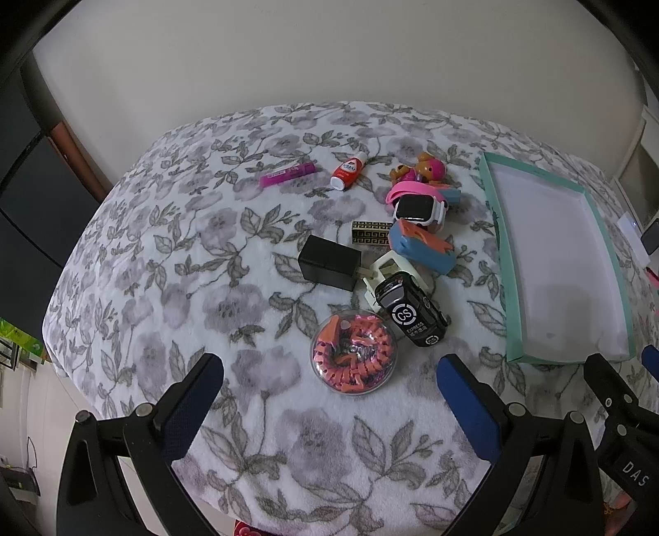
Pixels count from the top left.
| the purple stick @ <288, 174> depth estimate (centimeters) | 33.4 |
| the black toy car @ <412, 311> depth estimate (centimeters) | 17.9 |
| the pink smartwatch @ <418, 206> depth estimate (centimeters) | 22.9 |
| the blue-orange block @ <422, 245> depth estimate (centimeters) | 21.2 |
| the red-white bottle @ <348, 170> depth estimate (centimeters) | 30.7 |
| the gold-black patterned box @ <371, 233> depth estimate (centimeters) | 25.5 |
